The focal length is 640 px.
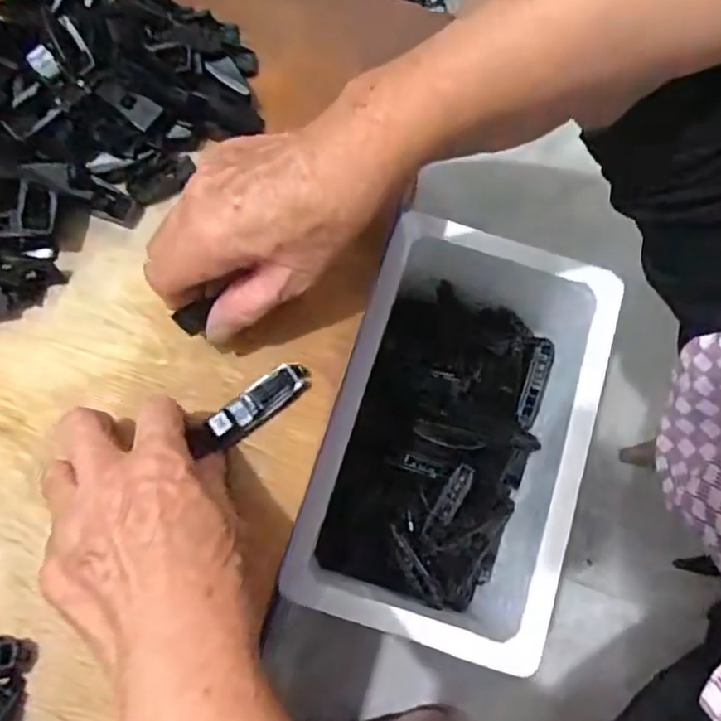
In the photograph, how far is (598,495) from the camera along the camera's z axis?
26.51 inches

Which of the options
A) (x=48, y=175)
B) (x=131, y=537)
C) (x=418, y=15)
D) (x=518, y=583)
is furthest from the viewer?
(x=518, y=583)

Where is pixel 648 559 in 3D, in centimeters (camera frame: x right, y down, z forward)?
(29.7, 20.6, 65.6)

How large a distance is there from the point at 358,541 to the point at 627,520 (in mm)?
315

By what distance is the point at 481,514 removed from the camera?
0.536 meters

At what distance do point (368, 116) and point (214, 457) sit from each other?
18.2cm

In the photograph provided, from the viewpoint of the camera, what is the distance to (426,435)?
0.546 m

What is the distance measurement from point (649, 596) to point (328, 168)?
58.1 centimetres

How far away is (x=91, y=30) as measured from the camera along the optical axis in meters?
0.366

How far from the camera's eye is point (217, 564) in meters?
0.248

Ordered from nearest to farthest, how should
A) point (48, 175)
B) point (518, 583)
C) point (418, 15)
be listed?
point (48, 175)
point (418, 15)
point (518, 583)

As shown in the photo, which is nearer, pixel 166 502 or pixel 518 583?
pixel 166 502

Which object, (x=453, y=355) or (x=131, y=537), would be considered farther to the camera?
(x=453, y=355)

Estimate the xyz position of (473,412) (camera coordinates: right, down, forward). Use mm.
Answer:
(98, 45, 552)

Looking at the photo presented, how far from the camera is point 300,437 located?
1.147 feet

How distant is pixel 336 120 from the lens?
0.280 meters

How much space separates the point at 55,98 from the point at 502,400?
1.309 ft

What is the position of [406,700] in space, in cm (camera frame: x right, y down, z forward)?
(4.5, 33.2, 62.1)

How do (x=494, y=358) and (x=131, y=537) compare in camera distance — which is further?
(x=494, y=358)

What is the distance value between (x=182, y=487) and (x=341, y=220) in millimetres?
134

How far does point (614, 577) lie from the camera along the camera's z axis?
0.651 metres

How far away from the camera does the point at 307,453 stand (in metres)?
0.347

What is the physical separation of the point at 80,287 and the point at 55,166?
0.216ft
